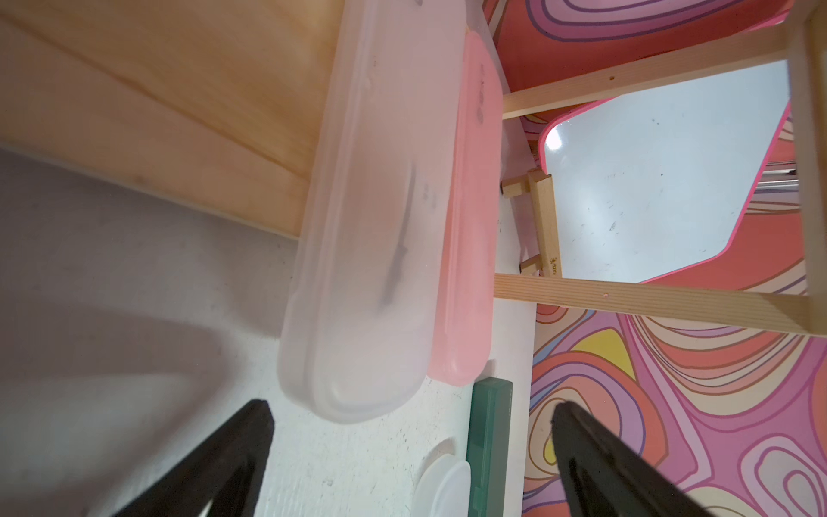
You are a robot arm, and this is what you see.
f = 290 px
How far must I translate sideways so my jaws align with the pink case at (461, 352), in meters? My estimate is 0.03 m to the right.
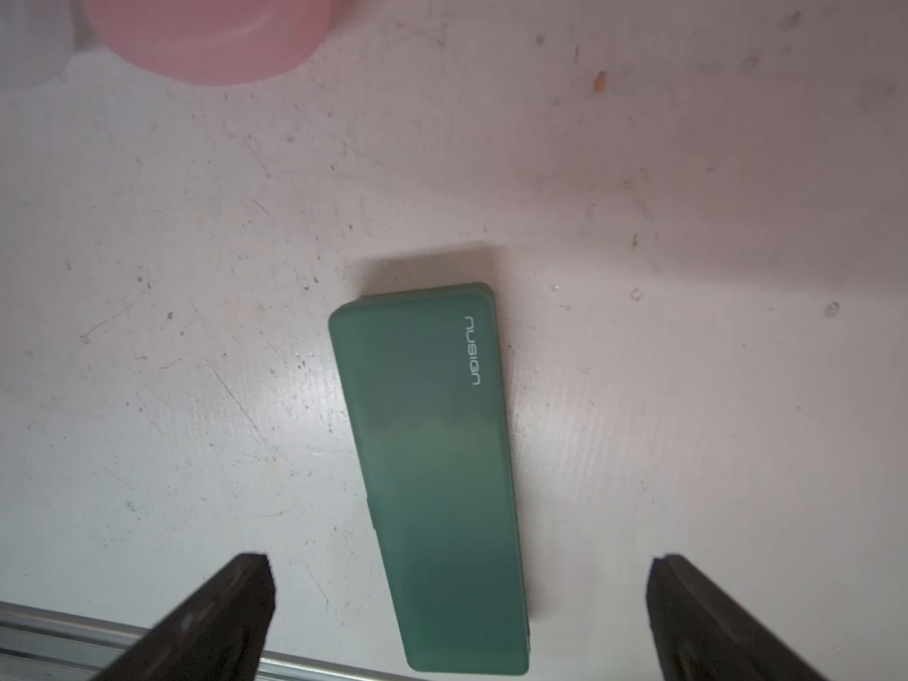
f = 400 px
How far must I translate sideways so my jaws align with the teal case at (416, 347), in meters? My estimate is 0.02 m to the left.
